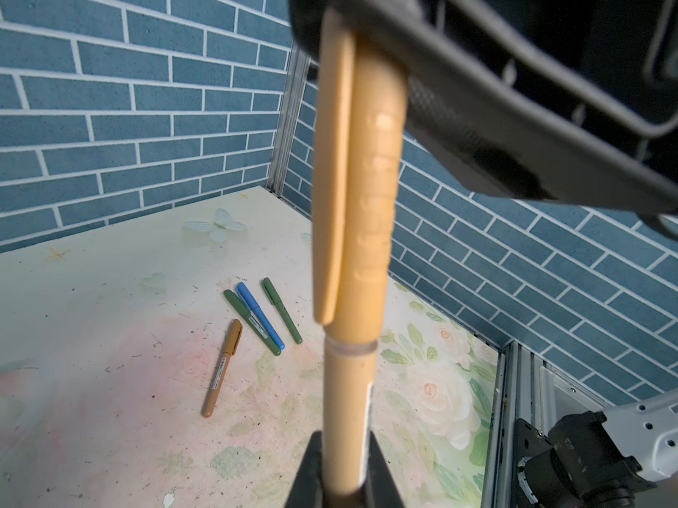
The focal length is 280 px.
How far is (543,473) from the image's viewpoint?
1.185ft

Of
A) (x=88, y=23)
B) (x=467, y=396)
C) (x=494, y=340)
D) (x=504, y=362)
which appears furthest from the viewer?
(x=494, y=340)

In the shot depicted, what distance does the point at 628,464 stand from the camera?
0.918ft

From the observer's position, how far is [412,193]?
0.659 metres

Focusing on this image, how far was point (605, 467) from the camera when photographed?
291mm

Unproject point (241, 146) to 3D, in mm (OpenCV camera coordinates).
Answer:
(-226, -227, 677)

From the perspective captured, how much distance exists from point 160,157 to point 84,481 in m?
0.461

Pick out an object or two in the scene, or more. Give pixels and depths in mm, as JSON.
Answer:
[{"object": "tan cap", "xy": [375, 197], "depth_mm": 51}, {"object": "green pen", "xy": [252, 322], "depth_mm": 443}]

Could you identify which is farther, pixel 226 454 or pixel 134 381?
pixel 134 381

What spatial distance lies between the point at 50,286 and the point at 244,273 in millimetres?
258

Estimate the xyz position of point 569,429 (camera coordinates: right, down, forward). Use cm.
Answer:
(28.1, 20.0, 33.0)

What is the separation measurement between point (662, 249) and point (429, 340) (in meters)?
0.407

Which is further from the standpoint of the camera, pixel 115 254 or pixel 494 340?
pixel 494 340

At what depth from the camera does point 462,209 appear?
2.022ft

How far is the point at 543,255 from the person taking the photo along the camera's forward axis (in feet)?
1.864

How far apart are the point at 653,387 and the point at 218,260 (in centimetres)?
88.3

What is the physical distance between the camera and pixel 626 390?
572mm

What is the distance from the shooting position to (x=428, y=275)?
2.326 feet
